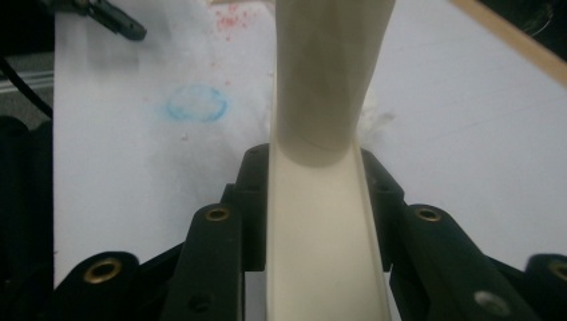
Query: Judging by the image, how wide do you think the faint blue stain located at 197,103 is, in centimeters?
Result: Approximately 4.9 cm.
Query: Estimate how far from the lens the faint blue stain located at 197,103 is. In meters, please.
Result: Approximately 0.245 m.
